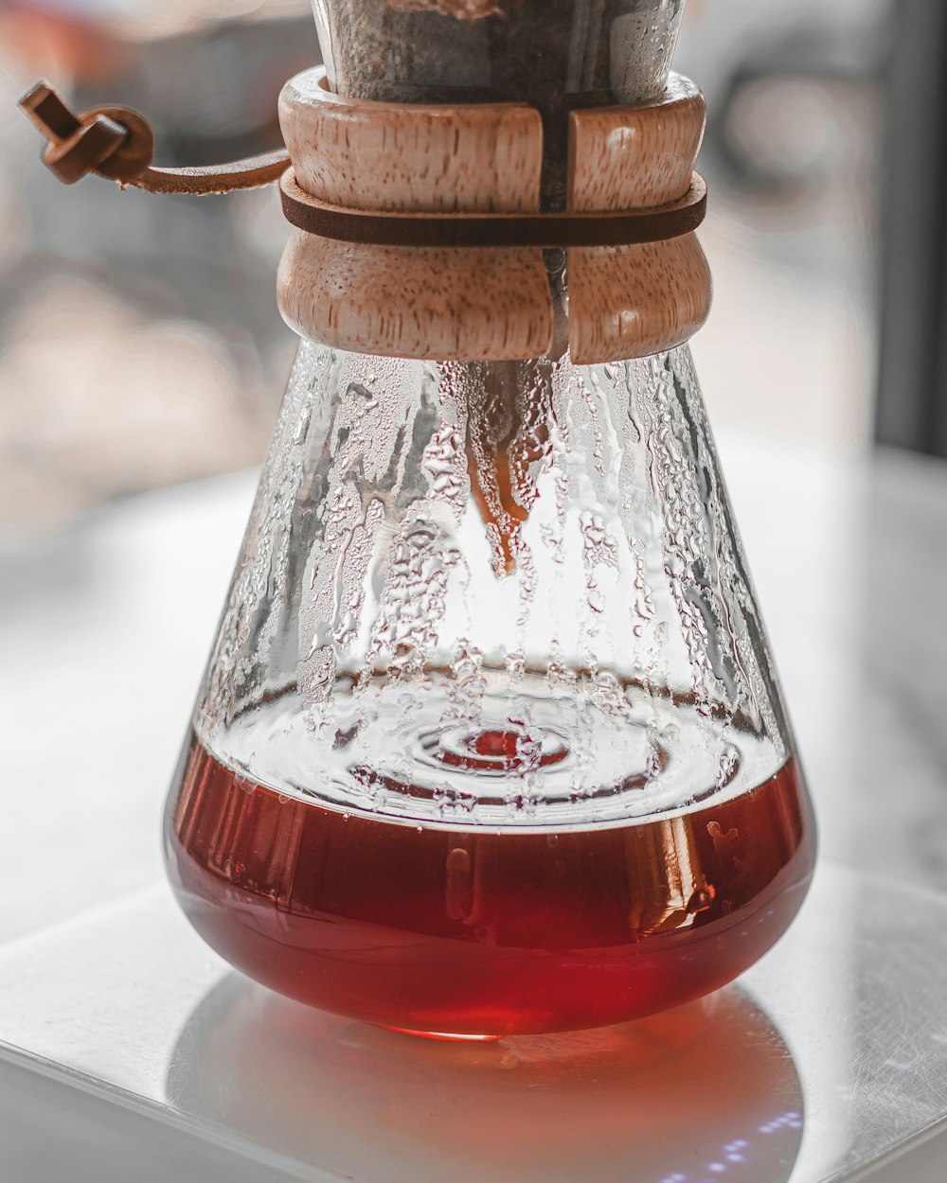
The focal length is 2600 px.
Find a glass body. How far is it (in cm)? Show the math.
Pixel: (492, 706)
Opposite edges: (488, 365), (492, 1032)
Apparent size = √((492 − 488)² + (1032 − 365)²) = 667 px
Actual size ≈ 12.4 cm
Distance = focal length × actual size / apparent size = 2600 × 12.4 / 667 = 48.3 cm
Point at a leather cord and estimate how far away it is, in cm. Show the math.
Pixel: (134, 167)
Opposite edges: (20, 105), (687, 233)
Apparent size = √((687 − 20)² + (233 − 105)²) = 679 px
Actual size ≈ 12.3 cm
Distance = focal length × actual size / apparent size = 2600 × 12.3 / 679 = 47.1 cm
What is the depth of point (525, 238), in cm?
45.1
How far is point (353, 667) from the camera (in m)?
0.49
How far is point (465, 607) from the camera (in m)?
0.49
